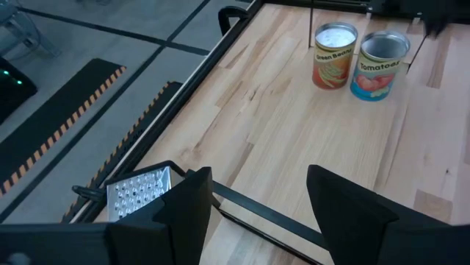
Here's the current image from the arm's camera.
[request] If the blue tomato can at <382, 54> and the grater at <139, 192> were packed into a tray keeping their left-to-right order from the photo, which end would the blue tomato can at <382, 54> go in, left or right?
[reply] Right
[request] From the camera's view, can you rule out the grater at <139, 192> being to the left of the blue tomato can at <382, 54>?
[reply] No
